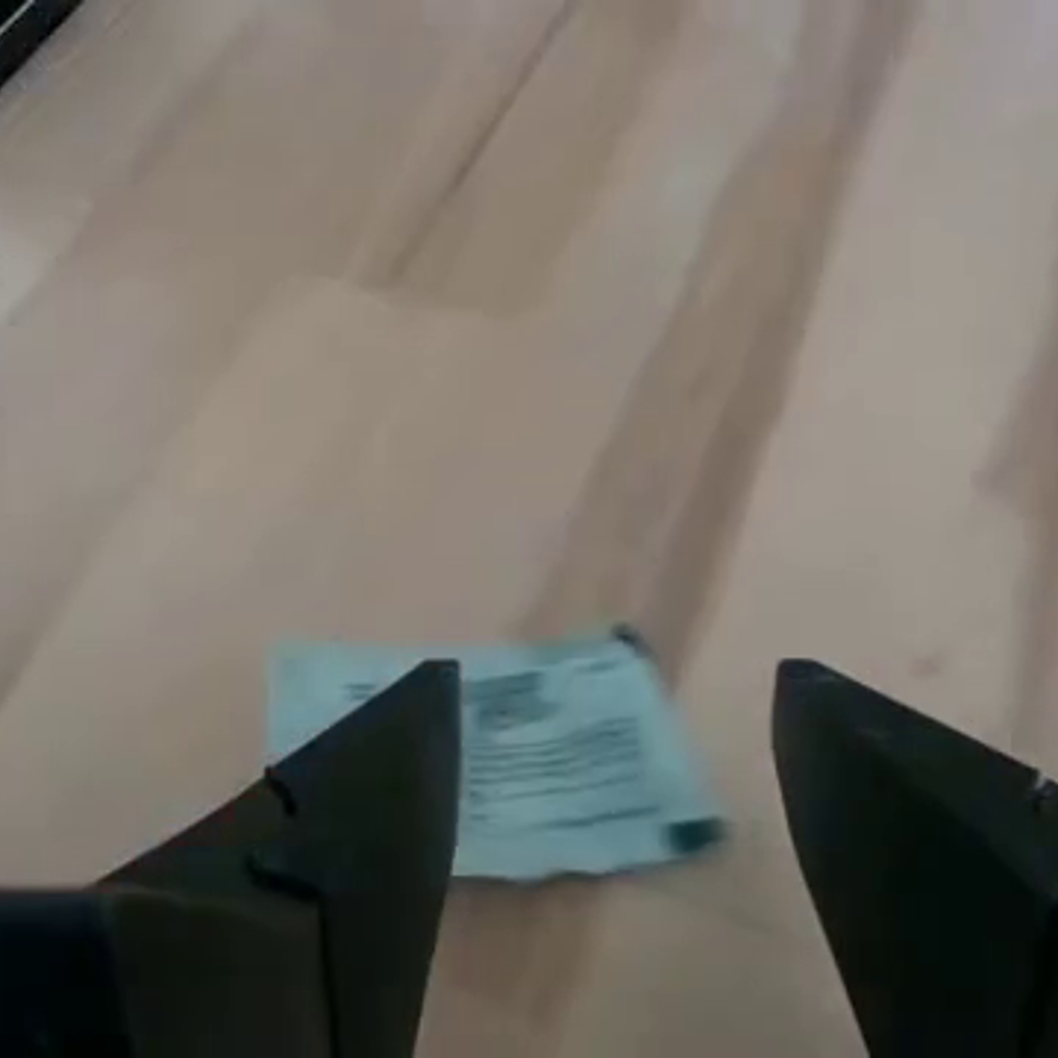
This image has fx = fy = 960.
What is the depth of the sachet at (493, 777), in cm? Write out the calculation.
Physical size: about 3.3 cm
Edge pixels: (491, 647), (495, 879)
Size in the image = sqrt((495 - 491)^2 + (879 - 647)^2) = 232 px
Distance from the camera = focal length * physical size / size in the image = 960 * 3.3 / 232 = 13.7 cm
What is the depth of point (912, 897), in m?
0.08
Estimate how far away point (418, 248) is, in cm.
18.2
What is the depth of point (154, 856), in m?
0.06
